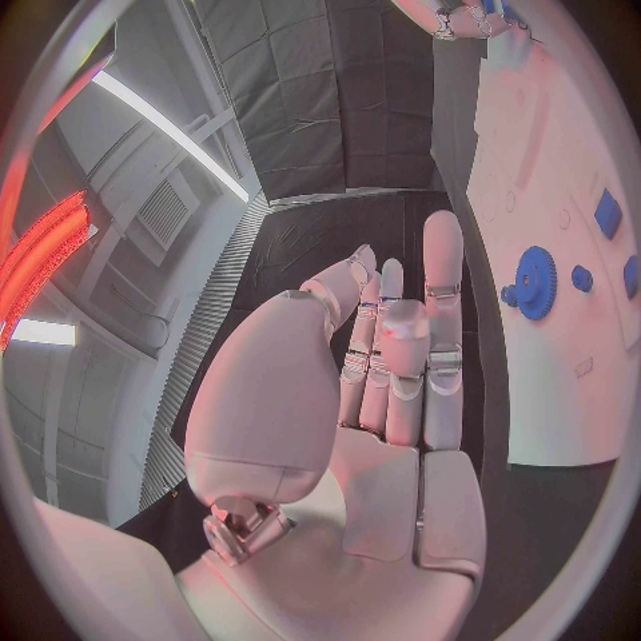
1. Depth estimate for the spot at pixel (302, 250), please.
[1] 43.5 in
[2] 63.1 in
[1] 43.5 in
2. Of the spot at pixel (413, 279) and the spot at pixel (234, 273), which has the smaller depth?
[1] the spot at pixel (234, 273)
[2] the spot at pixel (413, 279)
[2] the spot at pixel (413, 279)
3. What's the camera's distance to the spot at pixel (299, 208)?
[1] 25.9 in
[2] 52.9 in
[2] 52.9 in
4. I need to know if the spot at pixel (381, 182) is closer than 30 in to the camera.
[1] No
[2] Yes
[1] No
